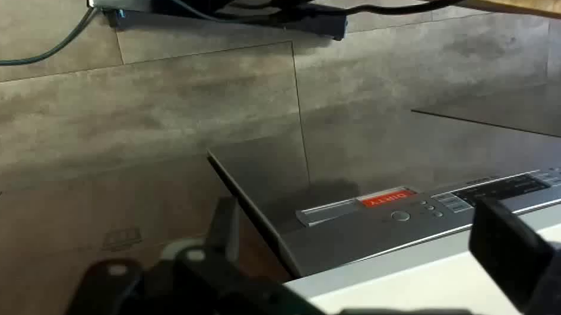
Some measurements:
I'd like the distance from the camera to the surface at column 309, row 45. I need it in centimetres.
123.6
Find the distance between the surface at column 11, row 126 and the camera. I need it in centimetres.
104.8
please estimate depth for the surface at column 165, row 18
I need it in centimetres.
111.2
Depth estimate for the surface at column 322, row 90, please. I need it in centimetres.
126.8
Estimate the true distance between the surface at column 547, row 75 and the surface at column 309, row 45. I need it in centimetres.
84.4
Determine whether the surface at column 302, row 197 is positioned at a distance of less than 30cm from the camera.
no
